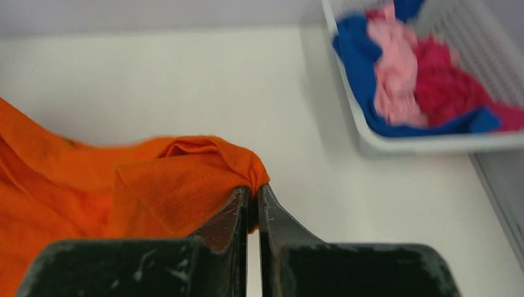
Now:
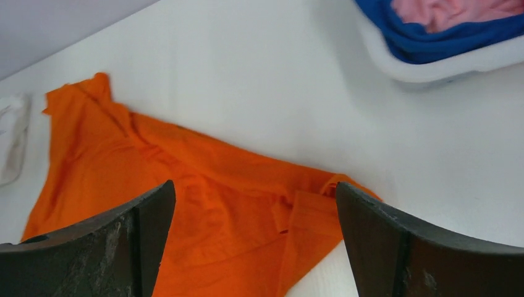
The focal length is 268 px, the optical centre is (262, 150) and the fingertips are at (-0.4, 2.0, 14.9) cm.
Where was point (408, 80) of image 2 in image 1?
[374, 146]
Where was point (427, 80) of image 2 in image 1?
[385, 149]
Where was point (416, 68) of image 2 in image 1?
[381, 140]
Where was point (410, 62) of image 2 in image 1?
[378, 134]
